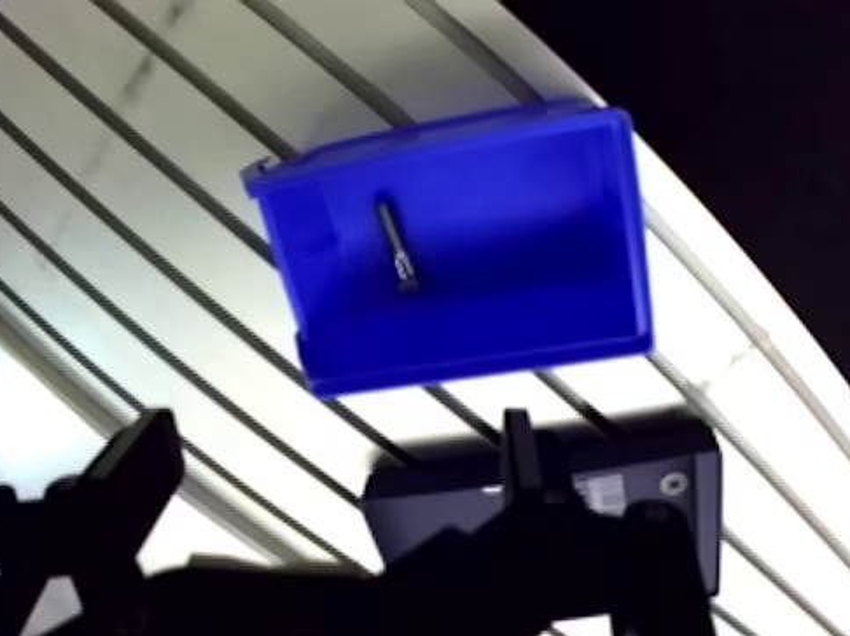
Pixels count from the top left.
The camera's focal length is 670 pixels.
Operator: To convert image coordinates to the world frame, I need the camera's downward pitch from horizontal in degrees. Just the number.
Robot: 64
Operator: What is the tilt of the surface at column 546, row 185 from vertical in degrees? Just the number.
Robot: 89
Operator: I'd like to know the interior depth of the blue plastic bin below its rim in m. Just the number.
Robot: 0.07
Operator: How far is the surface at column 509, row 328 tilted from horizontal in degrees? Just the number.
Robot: 83
